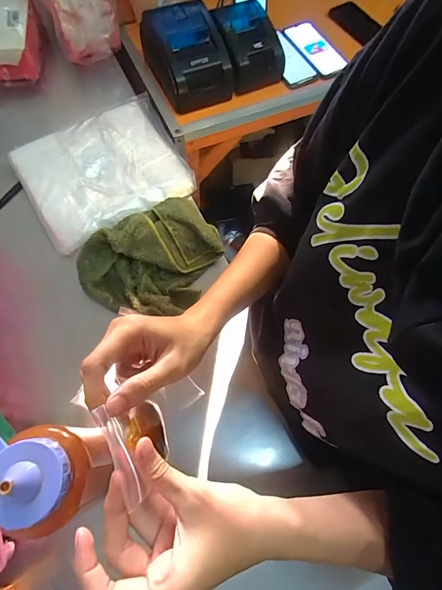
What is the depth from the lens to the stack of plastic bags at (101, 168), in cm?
60.0
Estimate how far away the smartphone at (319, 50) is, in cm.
78.5
